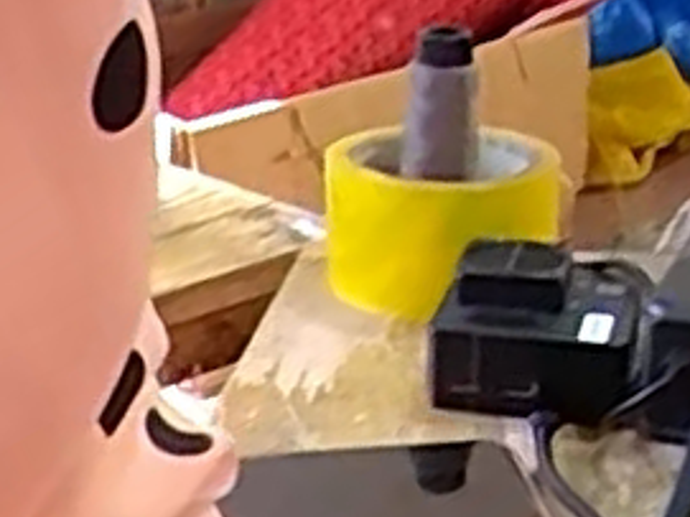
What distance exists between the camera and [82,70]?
0.718 ft

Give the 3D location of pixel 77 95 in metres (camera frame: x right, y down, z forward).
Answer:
(-0.038, -0.023, 0.220)

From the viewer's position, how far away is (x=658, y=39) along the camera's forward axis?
2351 mm

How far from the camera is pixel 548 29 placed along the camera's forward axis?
6.504 feet

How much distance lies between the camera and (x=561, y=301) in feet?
1.85

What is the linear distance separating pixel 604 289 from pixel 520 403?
6.8 cm

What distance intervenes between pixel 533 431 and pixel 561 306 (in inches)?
2.43

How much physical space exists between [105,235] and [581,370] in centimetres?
32.8

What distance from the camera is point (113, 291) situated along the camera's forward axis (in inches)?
9.31

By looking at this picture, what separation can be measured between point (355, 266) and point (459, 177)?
0.07 metres

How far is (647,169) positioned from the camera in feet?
7.38

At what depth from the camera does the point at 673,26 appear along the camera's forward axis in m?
2.34

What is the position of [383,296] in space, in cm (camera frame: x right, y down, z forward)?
(1.6, 1.6, 63.9)

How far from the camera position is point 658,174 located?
2270 mm

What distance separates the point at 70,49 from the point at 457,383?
1.136ft

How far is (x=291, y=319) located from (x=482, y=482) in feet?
0.40

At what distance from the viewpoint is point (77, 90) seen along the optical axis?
0.721 feet

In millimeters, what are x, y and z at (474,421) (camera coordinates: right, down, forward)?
(45, 57, 537)
